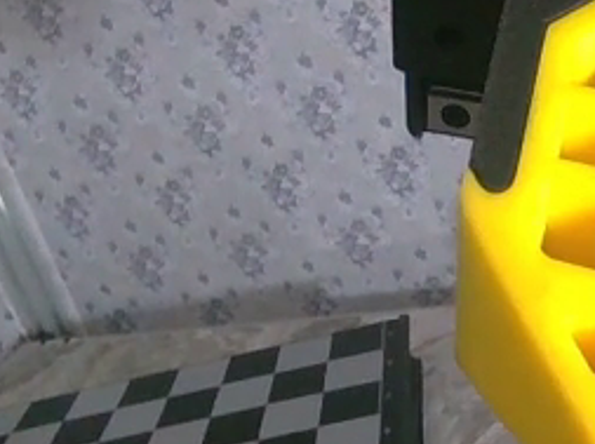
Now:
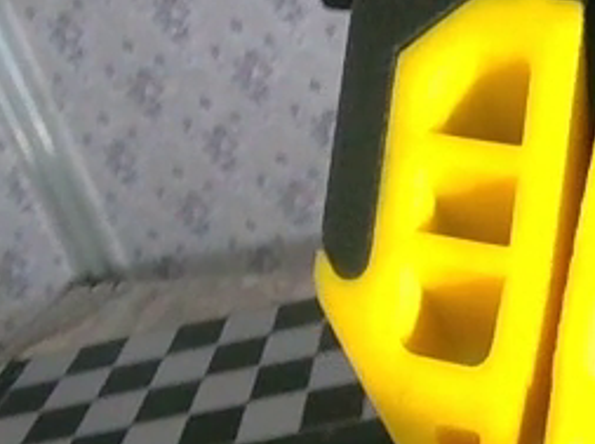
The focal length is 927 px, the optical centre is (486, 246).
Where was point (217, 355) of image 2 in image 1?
[168, 407]
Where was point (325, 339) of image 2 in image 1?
[278, 386]
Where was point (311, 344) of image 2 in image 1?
[262, 394]
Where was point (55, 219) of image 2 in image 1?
[5, 275]
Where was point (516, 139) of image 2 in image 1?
moved
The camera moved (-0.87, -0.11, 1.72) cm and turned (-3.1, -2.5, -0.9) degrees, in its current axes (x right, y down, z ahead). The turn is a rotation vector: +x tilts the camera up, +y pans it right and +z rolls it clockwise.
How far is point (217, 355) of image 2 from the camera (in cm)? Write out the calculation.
In image 1: (168, 407)
Lens distortion: small
With the camera's turn undone = (168, 407) rotated by (3.1, 2.5, 0.9) degrees = (213, 349)
Shift in y = 349 - 355 = -6 px, too small to triangulate
Depth by eye ≈ 64.6 cm
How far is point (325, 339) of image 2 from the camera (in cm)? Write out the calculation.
In image 1: (278, 386)
Lens distortion: small
With the camera's turn undone = (278, 386) rotated by (3.1, 2.5, 0.9) degrees = (320, 331)
Shift in y = 331 - 339 = -8 px, too small to triangulate
Depth by eye ≈ 63.3 cm
